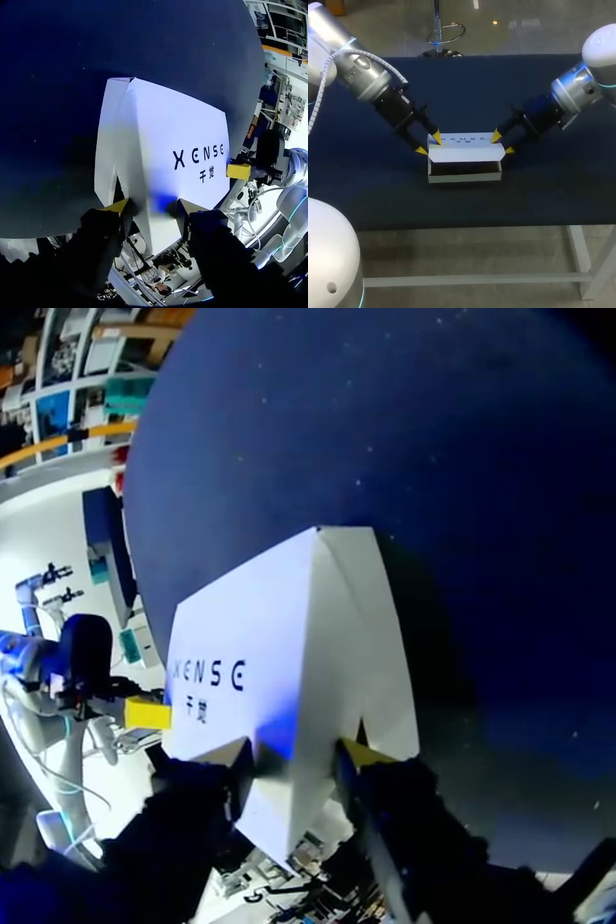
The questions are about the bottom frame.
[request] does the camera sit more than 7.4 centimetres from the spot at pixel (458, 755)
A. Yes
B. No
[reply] A
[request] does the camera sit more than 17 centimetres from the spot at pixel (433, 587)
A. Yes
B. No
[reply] B
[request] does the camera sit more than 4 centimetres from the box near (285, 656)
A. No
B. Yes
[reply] B
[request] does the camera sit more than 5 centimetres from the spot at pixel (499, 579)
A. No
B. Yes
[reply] B
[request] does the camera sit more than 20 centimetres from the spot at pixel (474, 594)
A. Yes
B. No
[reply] B
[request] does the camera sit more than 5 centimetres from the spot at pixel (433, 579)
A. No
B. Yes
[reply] B
